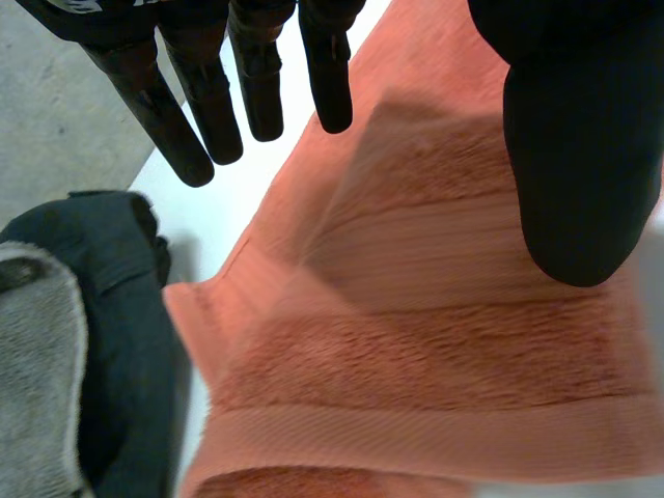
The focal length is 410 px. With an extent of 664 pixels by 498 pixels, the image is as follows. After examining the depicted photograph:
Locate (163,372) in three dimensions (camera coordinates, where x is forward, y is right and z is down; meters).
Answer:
(0.235, -0.098, 0.070)

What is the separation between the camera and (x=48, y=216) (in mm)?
281

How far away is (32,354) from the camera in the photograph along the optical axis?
0.232 meters

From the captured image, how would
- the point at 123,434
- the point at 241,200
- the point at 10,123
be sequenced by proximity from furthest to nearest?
the point at 10,123
the point at 241,200
the point at 123,434

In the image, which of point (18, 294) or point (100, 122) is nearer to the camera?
point (18, 294)

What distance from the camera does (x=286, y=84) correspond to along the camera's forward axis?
34.3 cm

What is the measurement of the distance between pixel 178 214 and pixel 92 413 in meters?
0.188

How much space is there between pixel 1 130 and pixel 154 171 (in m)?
0.175

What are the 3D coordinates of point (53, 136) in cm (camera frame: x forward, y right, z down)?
(49.8, -34.5, -14.3)

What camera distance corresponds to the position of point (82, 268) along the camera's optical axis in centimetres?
26.0

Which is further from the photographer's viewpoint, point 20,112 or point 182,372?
point 20,112

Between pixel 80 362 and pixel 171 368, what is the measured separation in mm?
53

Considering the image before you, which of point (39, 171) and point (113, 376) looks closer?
point (113, 376)

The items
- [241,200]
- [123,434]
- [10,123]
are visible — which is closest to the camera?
[123,434]

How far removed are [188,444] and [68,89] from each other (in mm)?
474

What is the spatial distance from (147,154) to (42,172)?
127 mm

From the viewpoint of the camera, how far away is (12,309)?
23.5cm

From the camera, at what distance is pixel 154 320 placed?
9.68 inches

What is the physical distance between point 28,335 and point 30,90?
375 mm

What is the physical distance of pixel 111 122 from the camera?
1.728 feet

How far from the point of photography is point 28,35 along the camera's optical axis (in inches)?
17.69

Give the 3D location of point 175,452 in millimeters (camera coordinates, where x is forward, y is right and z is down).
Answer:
(216, -84, 107)

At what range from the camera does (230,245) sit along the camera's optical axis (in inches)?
11.19
